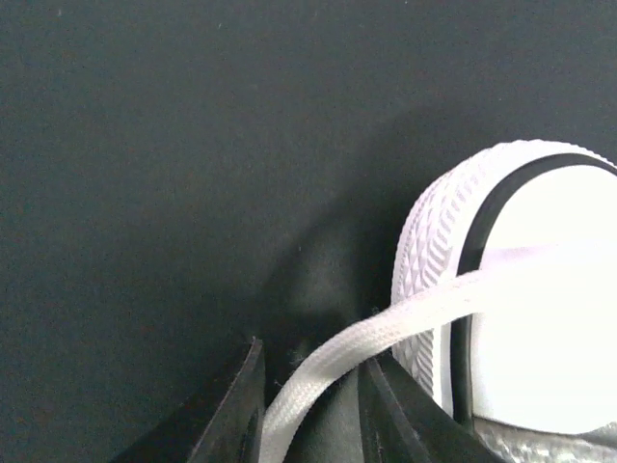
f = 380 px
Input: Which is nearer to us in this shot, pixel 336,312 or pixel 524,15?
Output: pixel 336,312
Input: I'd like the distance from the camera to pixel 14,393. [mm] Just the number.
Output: 85
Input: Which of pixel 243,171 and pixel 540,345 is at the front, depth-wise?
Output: pixel 540,345
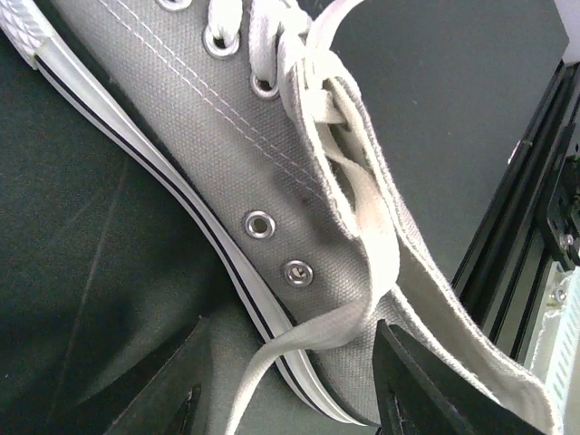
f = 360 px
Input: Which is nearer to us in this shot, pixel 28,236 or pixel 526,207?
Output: pixel 28,236
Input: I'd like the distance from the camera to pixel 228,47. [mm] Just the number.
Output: 90
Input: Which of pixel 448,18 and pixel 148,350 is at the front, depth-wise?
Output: pixel 148,350
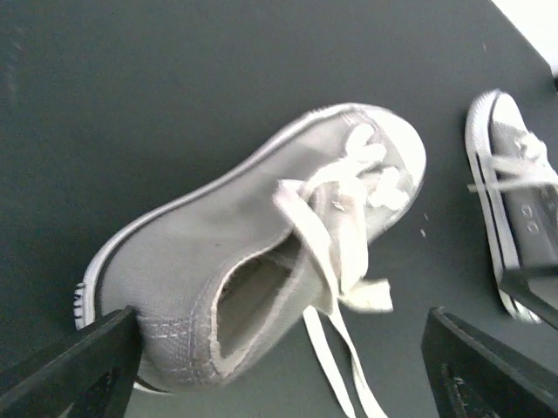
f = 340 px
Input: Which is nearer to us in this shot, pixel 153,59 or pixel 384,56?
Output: pixel 153,59
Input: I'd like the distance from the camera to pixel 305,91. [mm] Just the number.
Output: 249
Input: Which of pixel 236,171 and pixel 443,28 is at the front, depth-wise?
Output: pixel 236,171
